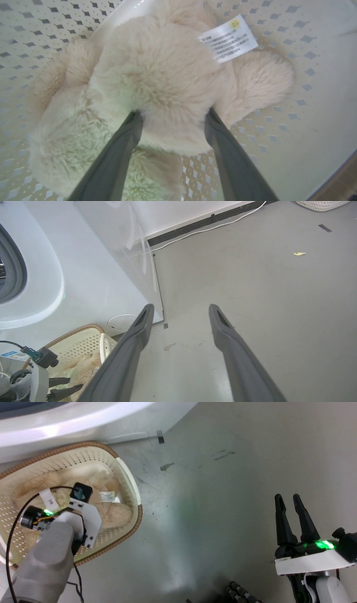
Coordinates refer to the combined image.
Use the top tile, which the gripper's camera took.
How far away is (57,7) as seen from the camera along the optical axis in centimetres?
15.0

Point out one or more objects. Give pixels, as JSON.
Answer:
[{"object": "plush laundry", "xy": [156, 83]}, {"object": "white sewn tag", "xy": [228, 38]}]

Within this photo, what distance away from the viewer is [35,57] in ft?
0.537

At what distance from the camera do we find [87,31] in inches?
7.04

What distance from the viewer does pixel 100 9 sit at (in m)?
0.172

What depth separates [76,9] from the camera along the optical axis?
0.529 ft

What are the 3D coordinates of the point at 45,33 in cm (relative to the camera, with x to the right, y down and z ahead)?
(-16.3, -8.9, 15.8)

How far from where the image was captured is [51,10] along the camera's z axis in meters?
0.148

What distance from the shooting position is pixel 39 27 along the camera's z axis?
15.0cm

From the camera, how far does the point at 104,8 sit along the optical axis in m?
0.173
